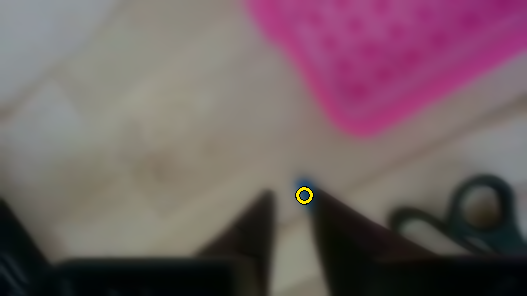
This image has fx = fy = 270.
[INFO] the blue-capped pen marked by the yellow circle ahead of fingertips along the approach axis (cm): 7.0
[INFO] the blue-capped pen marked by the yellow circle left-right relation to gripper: right
